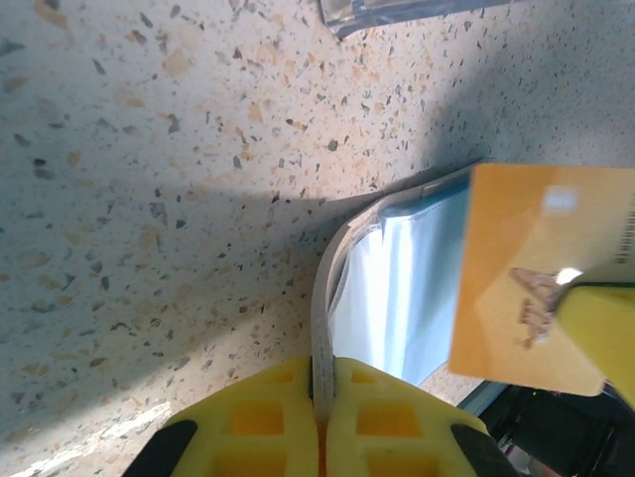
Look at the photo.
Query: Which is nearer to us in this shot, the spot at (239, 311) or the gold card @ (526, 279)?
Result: spot at (239, 311)
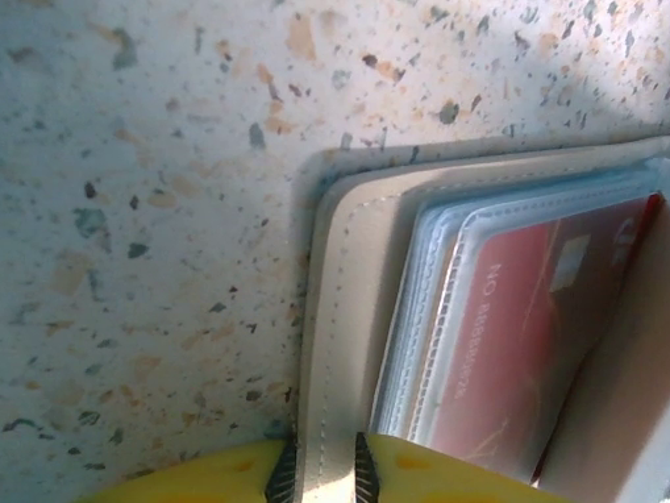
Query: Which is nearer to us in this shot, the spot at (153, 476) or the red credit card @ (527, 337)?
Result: spot at (153, 476)
